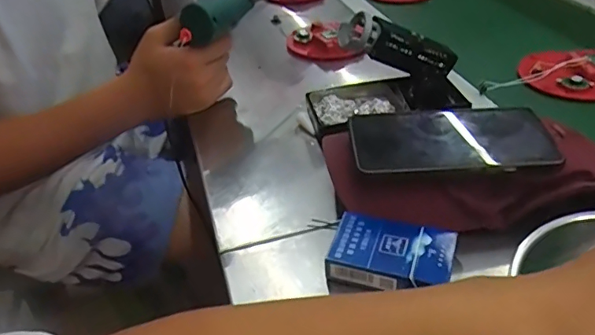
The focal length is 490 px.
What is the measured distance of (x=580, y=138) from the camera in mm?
446

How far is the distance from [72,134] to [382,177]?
15.31 inches

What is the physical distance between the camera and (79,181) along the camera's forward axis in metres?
0.73

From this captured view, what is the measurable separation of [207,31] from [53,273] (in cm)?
46.4

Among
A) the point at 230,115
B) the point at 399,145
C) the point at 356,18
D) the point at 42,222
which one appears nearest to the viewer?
the point at 399,145

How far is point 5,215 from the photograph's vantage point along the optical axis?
69.4 cm

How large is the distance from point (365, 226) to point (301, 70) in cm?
35.1

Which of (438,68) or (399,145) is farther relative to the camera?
(438,68)

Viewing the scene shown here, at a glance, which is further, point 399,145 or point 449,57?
point 449,57

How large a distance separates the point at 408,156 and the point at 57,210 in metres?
0.54

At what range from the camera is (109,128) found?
1.928 feet

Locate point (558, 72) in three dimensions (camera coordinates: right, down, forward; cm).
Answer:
(31.3, -11.4, 59.5)

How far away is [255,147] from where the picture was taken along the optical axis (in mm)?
678

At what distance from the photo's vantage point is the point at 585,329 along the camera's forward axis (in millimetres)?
209

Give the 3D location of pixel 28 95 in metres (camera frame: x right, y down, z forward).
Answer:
(-0.403, -0.108, 0.742)

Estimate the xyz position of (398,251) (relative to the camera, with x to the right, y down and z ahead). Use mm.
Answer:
(75, 62, 367)

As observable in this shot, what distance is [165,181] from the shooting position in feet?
2.38

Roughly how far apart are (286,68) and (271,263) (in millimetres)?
390

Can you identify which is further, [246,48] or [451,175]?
[246,48]

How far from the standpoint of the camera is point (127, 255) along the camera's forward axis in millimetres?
740

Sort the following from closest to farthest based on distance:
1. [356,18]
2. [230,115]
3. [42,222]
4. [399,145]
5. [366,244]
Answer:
[366,244] < [399,145] < [356,18] < [230,115] < [42,222]

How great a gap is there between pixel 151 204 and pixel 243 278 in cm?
36.0

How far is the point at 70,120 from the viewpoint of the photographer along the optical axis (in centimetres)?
57.8
